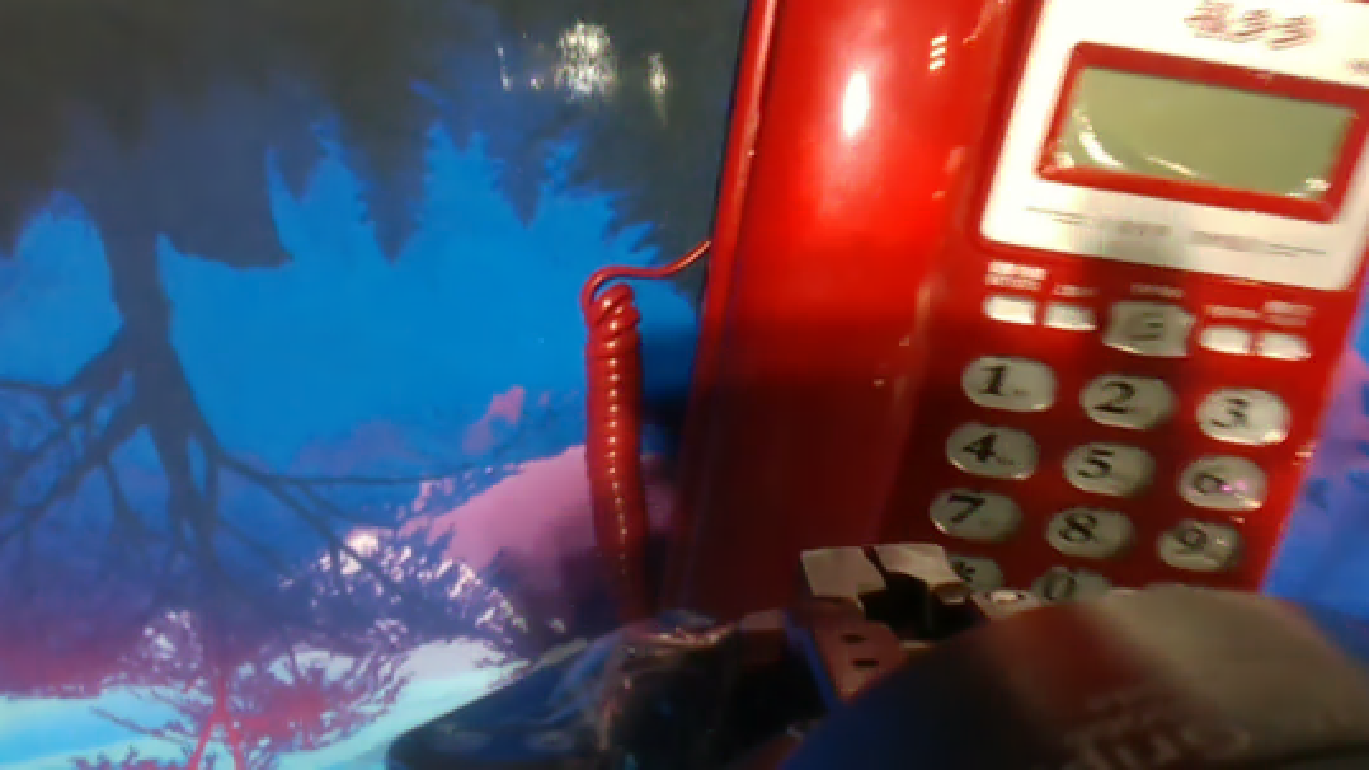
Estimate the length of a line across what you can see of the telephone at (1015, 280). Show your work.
Actual size: about 16.2 cm
Opposite edges: (714, 232), (1349, 333)
Size in the image = sqrt((1349 - 714)^2 + (333 - 232)^2) = 643 px
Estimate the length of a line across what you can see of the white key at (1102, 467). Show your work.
Actual size: about 2.2 cm
Opposite edges: (1065, 462), (1150, 475)
Size in the image = sqrt((1150 - 1065)^2 + (475 - 462)^2) = 86 px
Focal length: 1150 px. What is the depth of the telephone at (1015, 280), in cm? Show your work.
Distance = focal length * actual size / size in the image = 1150 * 16.2 / 643 = 29.0 cm
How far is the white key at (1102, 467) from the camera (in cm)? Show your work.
Distance = focal length * actual size / size in the image = 1150 * 2.2 / 86 = 29.4 cm
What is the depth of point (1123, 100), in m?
0.268
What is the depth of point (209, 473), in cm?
33.2
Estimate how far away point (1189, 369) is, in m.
0.290
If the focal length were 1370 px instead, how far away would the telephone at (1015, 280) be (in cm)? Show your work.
Distance = focal length * actual size / size in the image = 1370 * 16.2 / 643 = 34.5 cm
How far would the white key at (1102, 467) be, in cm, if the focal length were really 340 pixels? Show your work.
Distance = focal length * actual size / size in the image = 340 * 2.2 / 86 = 8.7 cm
